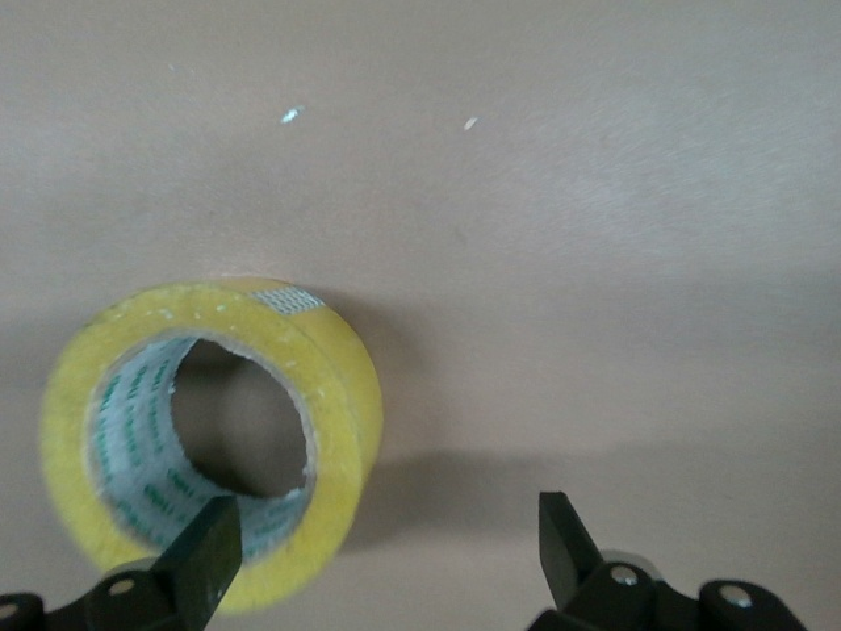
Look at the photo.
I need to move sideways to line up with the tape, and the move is 8.9 cm left.
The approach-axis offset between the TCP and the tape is 0.6 cm.
